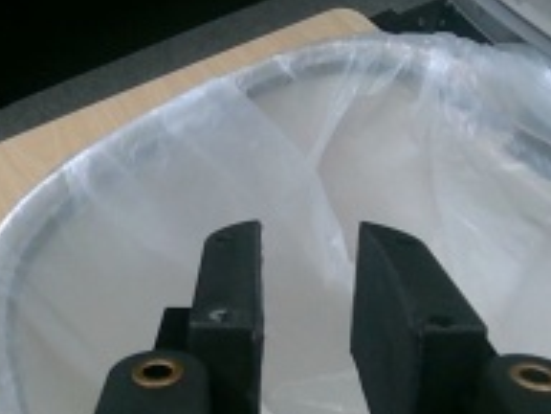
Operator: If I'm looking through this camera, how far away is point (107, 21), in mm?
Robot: 1342 mm.
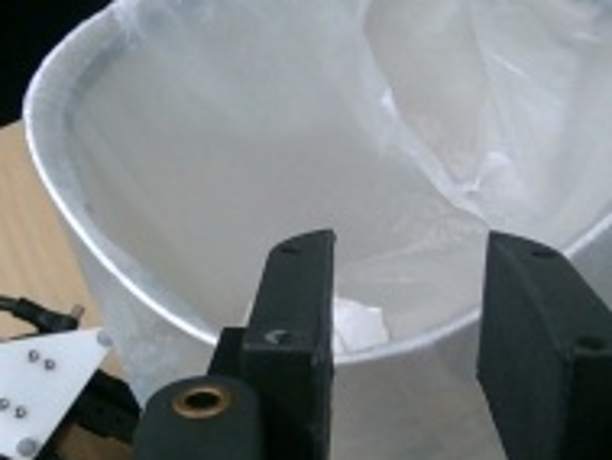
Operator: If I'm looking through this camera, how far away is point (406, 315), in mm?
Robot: 312 mm.
